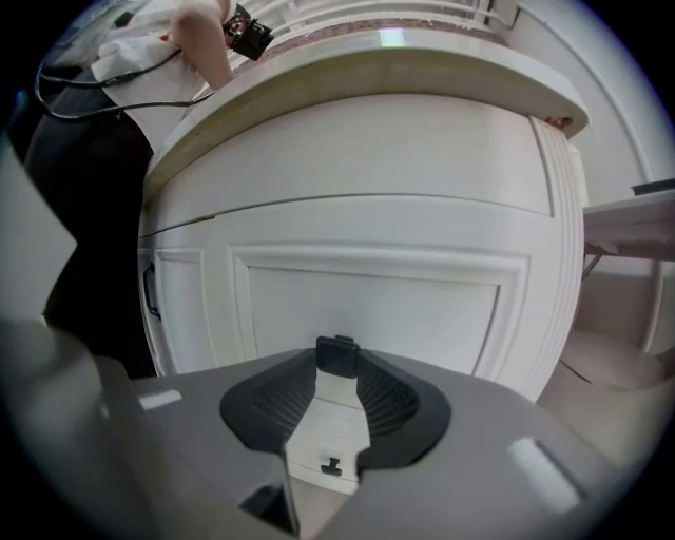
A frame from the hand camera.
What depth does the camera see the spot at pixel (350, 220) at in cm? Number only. 10
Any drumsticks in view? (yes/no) No
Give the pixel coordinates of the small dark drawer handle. (339, 359)
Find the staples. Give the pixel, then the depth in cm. Can't see any staples
